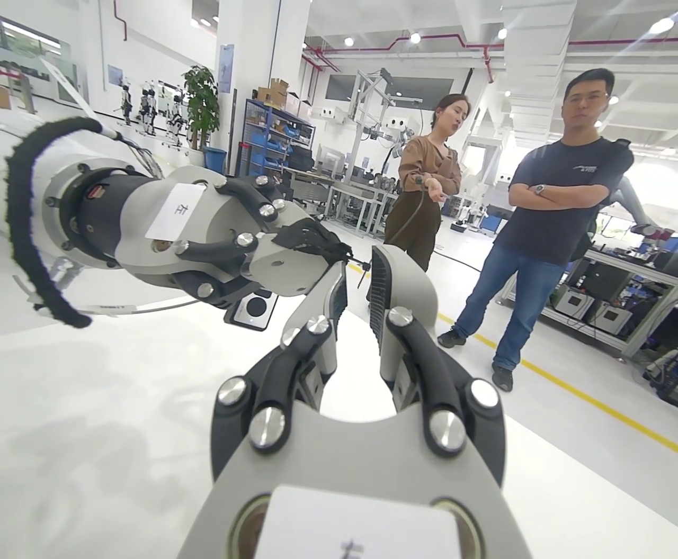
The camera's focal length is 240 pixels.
The actual distance between the spot at pixel (561, 487) and the spot at pixel (278, 357) is close to 0.45 m.
The actual distance between the spot at pixel (539, 340) and the spot at pixel (336, 155) is close to 3.93 m.
The actual distance between the spot at pixel (617, 54) and the spot at pixel (598, 257) is close to 3.10 m.
In this image, the depth of the spot at pixel (617, 54) is roughly 3.21 m.
In the depth comparison of the spot at pixel (278, 357) and the spot at pixel (539, 340), the closer one is the spot at pixel (278, 357).
